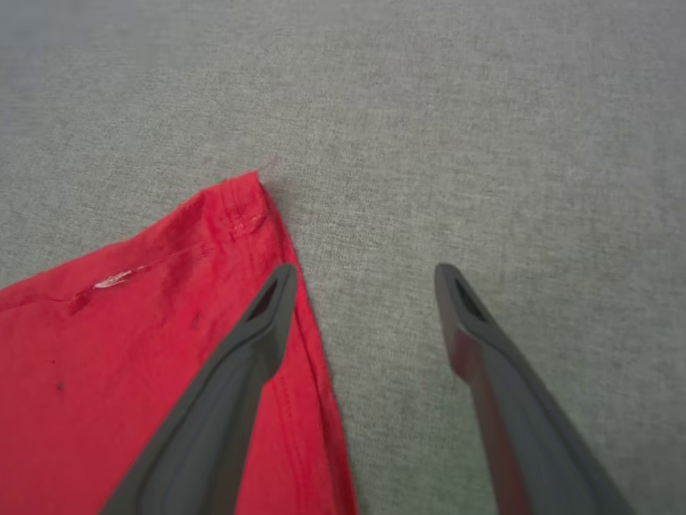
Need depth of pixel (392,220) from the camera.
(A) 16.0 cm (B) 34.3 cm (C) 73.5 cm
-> A
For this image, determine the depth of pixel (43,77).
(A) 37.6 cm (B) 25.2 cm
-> B
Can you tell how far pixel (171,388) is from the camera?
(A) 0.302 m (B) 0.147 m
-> B
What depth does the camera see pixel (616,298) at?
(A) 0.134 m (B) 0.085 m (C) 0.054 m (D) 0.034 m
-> A
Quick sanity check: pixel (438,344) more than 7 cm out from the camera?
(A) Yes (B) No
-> A
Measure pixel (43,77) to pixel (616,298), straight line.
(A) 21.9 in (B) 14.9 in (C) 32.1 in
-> B
